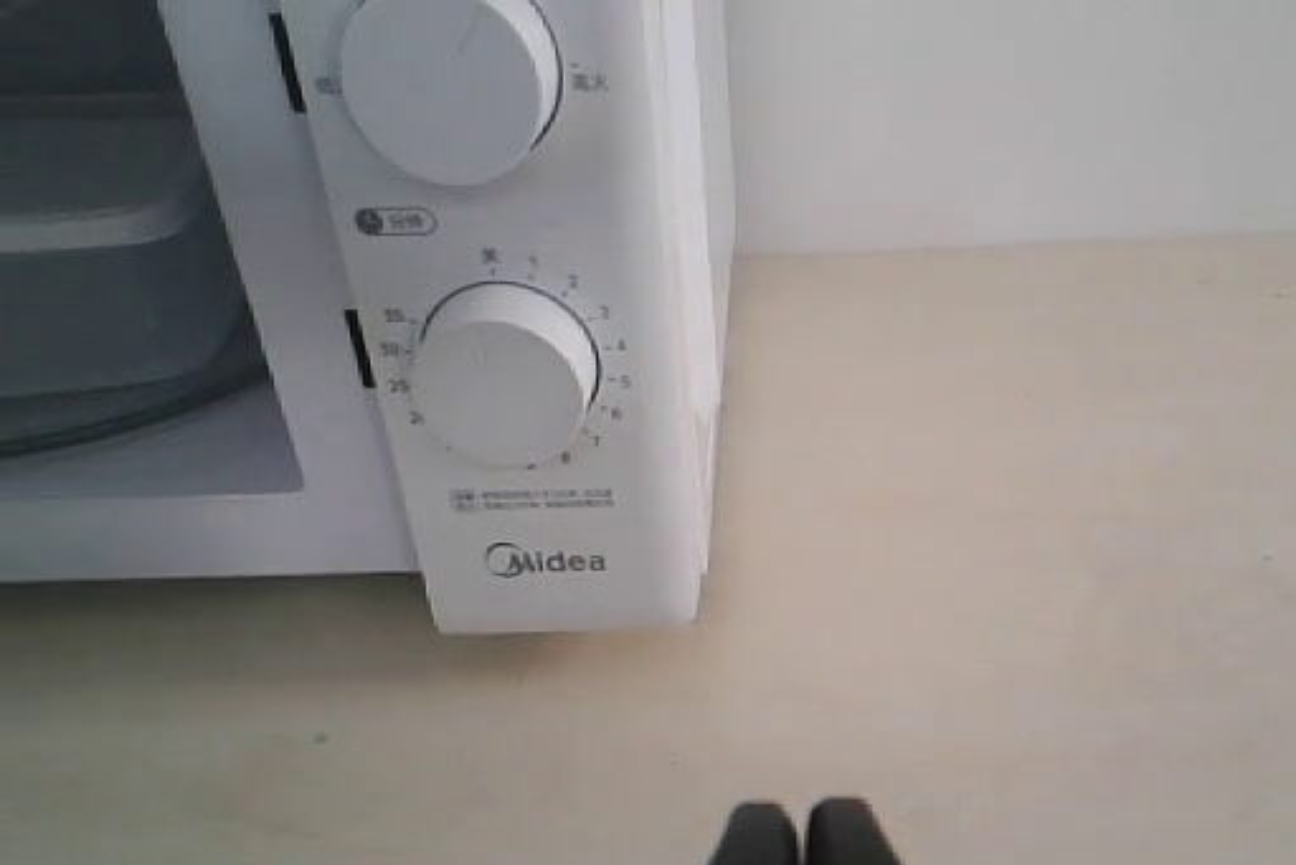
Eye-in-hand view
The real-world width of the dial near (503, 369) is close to 4.4 cm.
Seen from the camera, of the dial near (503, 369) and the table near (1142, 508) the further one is the table.
